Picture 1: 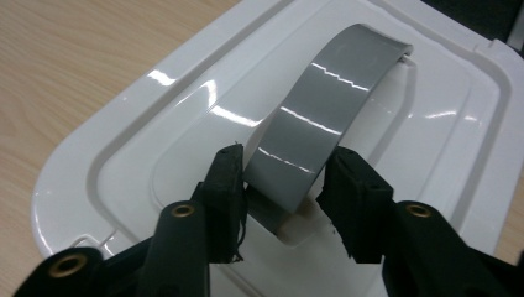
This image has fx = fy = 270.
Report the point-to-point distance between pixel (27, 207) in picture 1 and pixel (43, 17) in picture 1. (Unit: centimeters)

21.9cm

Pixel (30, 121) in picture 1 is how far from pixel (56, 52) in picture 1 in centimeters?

8.3cm

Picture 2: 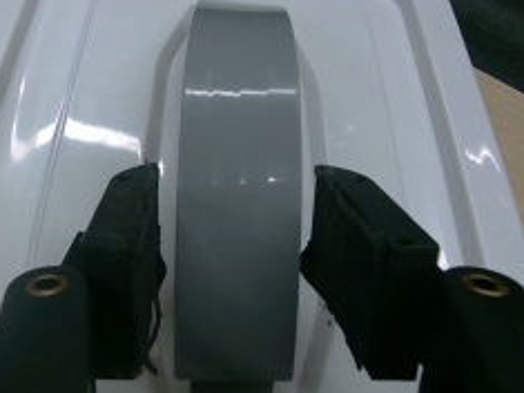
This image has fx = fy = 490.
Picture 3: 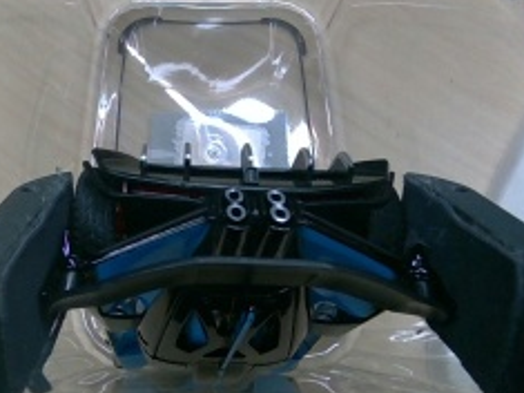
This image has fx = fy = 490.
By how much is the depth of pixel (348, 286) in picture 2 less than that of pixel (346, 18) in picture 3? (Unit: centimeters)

20.0cm

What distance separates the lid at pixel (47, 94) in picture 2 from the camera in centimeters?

19.2cm

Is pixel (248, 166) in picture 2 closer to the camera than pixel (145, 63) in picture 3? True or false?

True

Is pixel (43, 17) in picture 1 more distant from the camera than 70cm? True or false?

False

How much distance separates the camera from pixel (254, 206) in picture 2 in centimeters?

10.3cm

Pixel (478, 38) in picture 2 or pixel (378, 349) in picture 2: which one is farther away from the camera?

Pixel (478, 38) in picture 2

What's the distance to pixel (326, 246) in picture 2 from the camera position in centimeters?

9.7cm

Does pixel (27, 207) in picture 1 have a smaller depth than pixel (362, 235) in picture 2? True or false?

False

